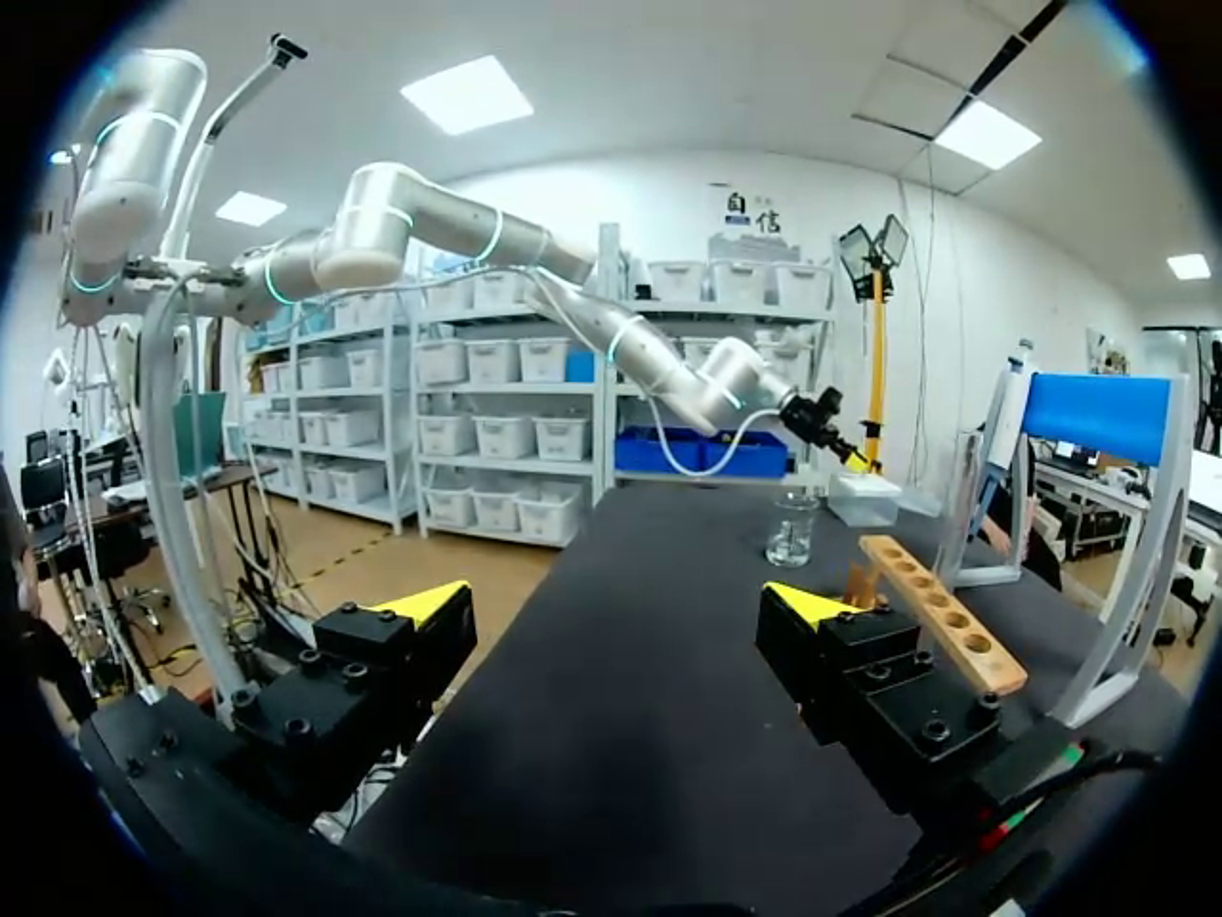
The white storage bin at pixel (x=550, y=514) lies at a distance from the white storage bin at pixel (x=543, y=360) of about 82 cm.
